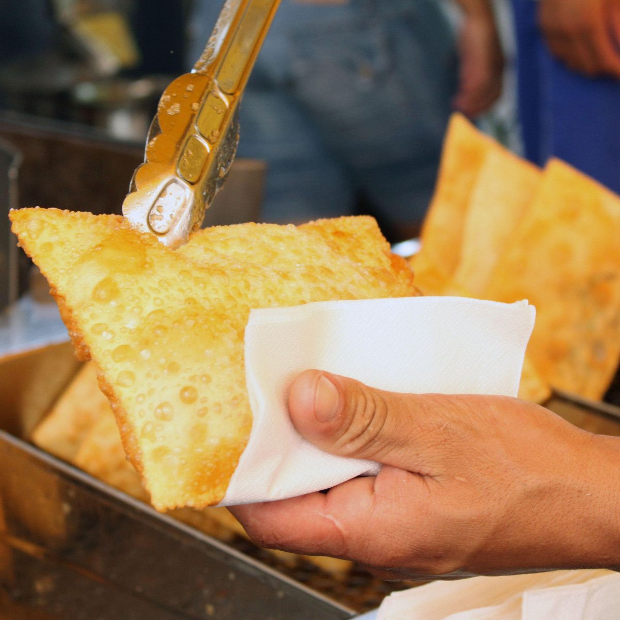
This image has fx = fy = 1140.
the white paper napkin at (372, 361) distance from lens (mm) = 384
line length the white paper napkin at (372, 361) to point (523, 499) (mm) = 71
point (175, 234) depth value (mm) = 386
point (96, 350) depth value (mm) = 357
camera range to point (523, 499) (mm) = 390
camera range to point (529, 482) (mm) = 390
